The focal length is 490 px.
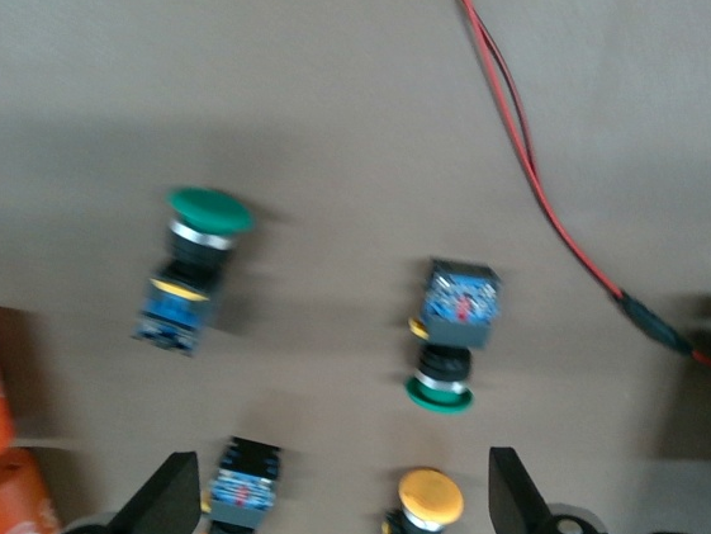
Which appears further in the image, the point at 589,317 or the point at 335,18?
the point at 589,317

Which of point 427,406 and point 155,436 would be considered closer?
point 427,406

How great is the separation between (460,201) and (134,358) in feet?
0.674

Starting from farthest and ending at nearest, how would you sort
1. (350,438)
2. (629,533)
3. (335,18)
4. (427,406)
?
(629,533) > (350,438) > (427,406) > (335,18)

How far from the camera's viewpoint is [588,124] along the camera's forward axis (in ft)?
0.794

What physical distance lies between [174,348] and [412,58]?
0.605 ft

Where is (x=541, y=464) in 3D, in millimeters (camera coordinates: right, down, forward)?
(121, 129, 311)

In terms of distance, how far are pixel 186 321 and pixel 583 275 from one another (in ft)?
0.698

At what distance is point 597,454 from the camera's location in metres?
0.308

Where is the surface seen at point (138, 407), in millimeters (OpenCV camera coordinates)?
(-131, 85, 300)

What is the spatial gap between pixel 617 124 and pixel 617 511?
257mm

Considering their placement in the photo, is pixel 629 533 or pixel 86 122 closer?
pixel 86 122

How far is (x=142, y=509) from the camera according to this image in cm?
11.8

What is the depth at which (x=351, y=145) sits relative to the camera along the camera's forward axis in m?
0.248

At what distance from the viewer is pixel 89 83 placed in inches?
9.44

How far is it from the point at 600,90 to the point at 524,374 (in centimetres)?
16.2

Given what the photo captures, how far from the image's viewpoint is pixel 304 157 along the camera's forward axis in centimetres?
25.0

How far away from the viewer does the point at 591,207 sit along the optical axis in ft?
0.840

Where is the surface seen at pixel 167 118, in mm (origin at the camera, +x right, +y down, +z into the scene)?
(-92, -73, 245)

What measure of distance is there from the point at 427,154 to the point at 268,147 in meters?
0.080

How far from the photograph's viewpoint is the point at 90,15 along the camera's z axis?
23.0 centimetres

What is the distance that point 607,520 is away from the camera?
325 millimetres

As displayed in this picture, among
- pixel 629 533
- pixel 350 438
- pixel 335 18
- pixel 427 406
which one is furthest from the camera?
pixel 629 533
